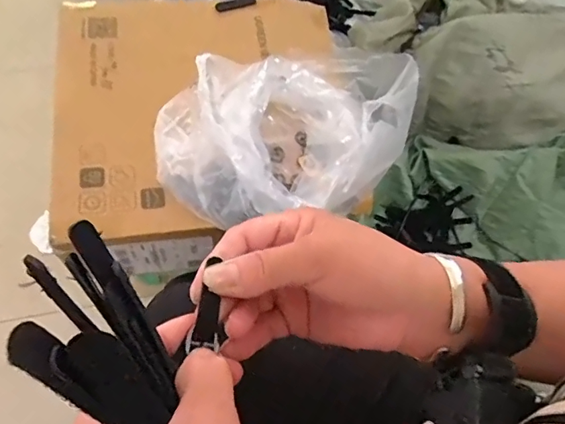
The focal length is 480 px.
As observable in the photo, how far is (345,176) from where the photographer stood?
0.526m

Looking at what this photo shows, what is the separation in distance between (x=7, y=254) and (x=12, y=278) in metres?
0.054

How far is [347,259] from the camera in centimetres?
24.0

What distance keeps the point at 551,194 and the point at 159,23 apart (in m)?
0.645

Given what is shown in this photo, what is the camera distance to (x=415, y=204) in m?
0.877

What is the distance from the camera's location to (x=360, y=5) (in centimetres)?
107.4

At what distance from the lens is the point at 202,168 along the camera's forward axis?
0.542m

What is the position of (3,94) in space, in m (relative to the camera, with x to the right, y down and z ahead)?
(-0.594, -0.249, 1.014)

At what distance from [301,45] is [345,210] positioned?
257mm

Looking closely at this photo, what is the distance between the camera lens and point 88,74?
607 millimetres

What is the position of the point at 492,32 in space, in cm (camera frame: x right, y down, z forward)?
(36.1, -30.8, 81.6)

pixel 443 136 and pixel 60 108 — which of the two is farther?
pixel 443 136

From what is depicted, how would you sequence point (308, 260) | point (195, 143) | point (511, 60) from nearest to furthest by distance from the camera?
point (308, 260) < point (195, 143) < point (511, 60)

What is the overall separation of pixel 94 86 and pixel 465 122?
637 millimetres

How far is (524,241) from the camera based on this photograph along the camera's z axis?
0.783 metres

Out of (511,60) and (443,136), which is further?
(443,136)

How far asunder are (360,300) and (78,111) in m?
0.481

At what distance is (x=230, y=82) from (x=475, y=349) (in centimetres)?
41.8

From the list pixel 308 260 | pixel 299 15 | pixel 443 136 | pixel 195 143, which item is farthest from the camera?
pixel 443 136

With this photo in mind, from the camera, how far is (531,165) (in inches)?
30.42

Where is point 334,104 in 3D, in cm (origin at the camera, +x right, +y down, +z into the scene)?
(6.2, -12.8, 56.7)

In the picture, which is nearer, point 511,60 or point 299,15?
point 299,15

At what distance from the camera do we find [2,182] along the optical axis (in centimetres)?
94.9
